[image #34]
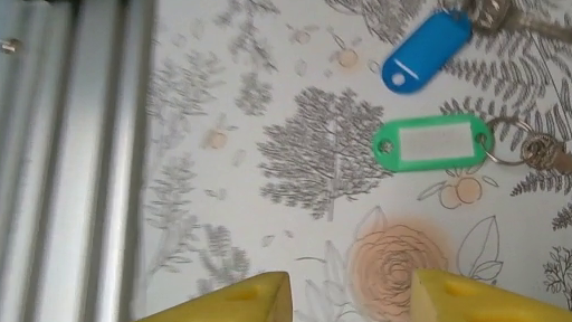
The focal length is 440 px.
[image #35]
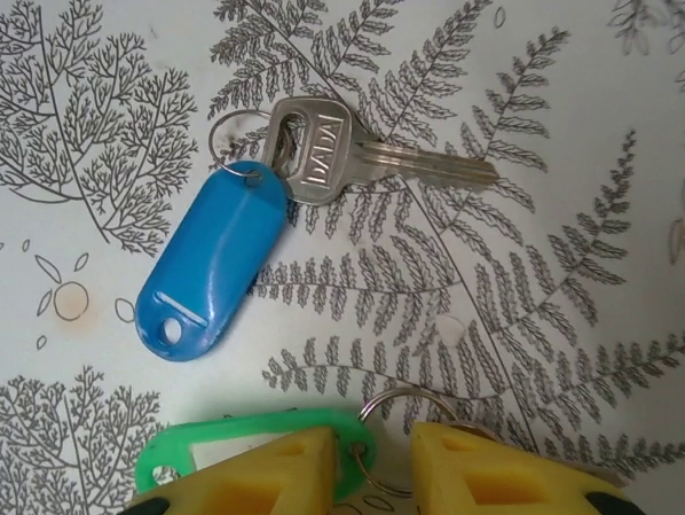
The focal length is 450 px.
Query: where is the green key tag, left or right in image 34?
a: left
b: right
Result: b
